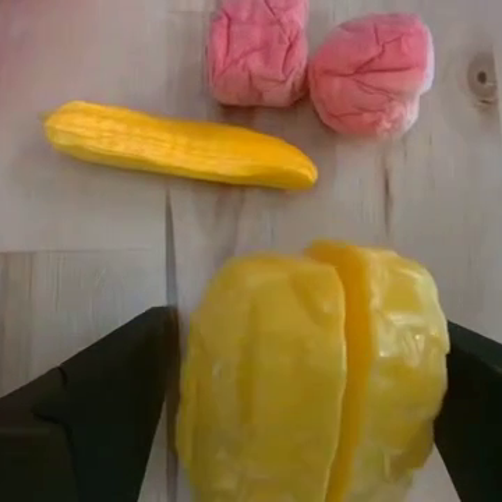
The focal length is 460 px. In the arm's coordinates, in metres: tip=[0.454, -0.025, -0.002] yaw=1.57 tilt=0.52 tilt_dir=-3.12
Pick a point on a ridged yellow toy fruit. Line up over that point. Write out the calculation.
Ridged yellow toy fruit: at (314, 377)
Going straight down, the gripper lands at: (297, 326)
Error right in the picture ≈ 0.000 m
Error up in the picture ≈ -0.008 m
Picture right, in the arm's axes = (cos(yaw), sin(yaw)) = (cos(1.57), sin(1.57)) = (0.001, 1.000)
Picture up, in the arm's axes = (-sin(yaw), cos(yaw)) = (-1.000, 0.001)
Move = error right × picture right + error up × picture up = 0.000 × (0.001, 1.000) + (-0.008) × (-1.000, 0.001) = (0.008, 0.000) m
New position = tip + move = (0.454, -0.025) + (0.008, 0.000) = (0.462, -0.025) m
Length of the move = √(0.008² + 0.000²) = 0.008 m
Lined up to begin with (within 0.02 m)? 0.008 < 0.02, so yes
